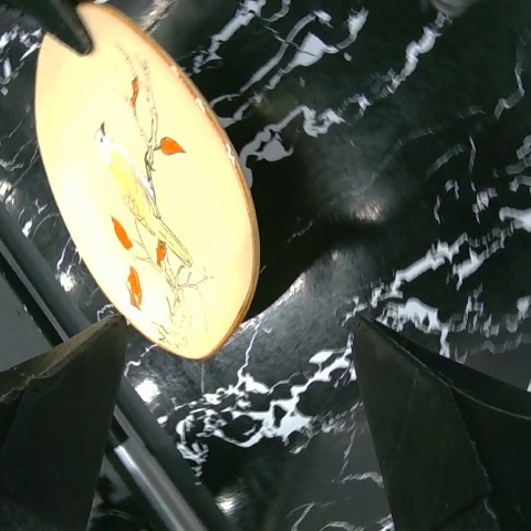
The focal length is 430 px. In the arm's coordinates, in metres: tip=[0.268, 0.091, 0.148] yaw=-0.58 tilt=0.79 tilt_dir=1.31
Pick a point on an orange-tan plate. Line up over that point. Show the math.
Orange-tan plate: at (151, 190)
Spot straight below the gripper: (305, 273)
Error right in the image ≈ -0.084 m
Error up in the image ≈ 0.051 m
Image right, in the arm's axes = (cos(yaw), sin(yaw)) = (cos(-0.58), sin(-0.58)) = (0.836, -0.548)
Image up, in the arm's axes = (-sin(yaw), cos(yaw)) = (0.548, 0.836)
Move = error right × image right + error up × image up = -0.084 × (0.836, -0.548) + 0.051 × (0.548, 0.836) = (-0.042, 0.089) m
Goal = tip + move = (0.268, 0.091) + (-0.042, 0.089) = (0.226, 0.180) m
Length of the move = √((-0.042)² + 0.089²) = 0.098 m
Already lined up (within 0.02 m)? 0.098 ≥ 0.02, so no
